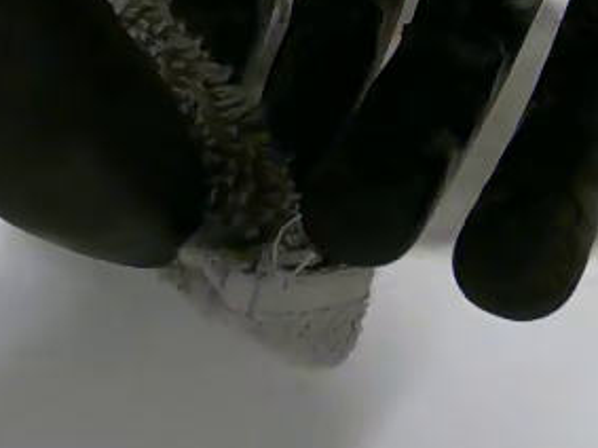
> Check whether the distance from the camera to the spot at pixel x=91, y=315 exceeds 3 in.
Options: No | Yes
Yes
> Estimate the distance from the camera to the spot at pixel x=39, y=252.
Options: 3.2 in | 4.9 in | 7.6 in | 2.1 in
7.6 in
> ok so the spot at pixel x=98, y=305 and the spot at pixel x=459, y=385, which one is further away from the camera in this shot
Options: the spot at pixel x=459, y=385 | the spot at pixel x=98, y=305
the spot at pixel x=459, y=385
> Can you tell how far the spot at pixel x=5, y=252 is from the camera?
Options: 7.4 in | 4.0 in
7.4 in
> does the spot at pixel x=322, y=389 exceed 10 in in distance from the camera
Options: Yes | No
No
> Report the depth value at the spot at pixel x=539, y=377.
Options: 16.8 in | 27.8 in | 10.2 in
10.2 in
> Measure the spot at pixel x=39, y=252 to the spot at pixel x=5, y=252, straight line. Answer in inches.
0.3 in
